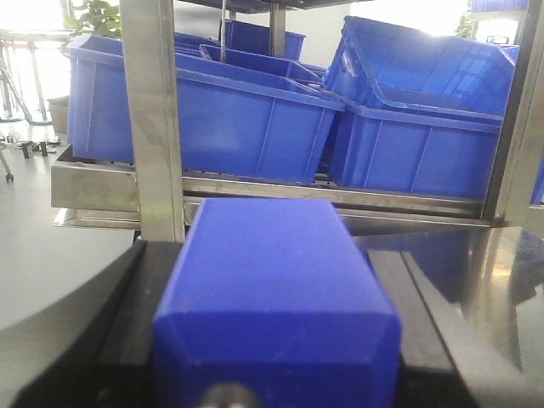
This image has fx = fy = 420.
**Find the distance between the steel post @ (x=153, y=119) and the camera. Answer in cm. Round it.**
Approximately 58 cm

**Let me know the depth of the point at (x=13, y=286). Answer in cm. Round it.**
Approximately 179 cm

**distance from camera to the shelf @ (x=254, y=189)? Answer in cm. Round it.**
Approximately 71 cm

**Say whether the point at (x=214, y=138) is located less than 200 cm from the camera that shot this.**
Yes

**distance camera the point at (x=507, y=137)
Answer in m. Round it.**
Approximately 0.72 m

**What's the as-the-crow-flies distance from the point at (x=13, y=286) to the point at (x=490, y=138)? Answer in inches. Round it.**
Approximately 73 in

